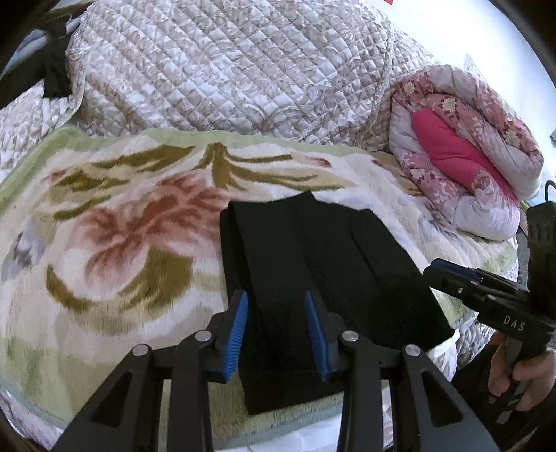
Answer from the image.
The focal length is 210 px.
Tell which is farther away: the surface at (445, 166) or the surface at (221, 372).
the surface at (445, 166)
How far is the surface at (304, 153) from me, looking through this camera?
about 41.3 cm
If you stretched a string from the surface at (304, 153) straight to the surface at (348, 144), how long would it be?
about 21.6 cm
Less than 27 cm between the lens and the surface at (96, 301)?
yes
How far away from the viewer does the surface at (428, 205) sit?
about 37.7 cm
Find the real distance, not the image one, between the surface at (428, 205) and the surface at (96, 301).
about 56.6 cm
distance camera the surface at (348, 144)
about 54.2 cm
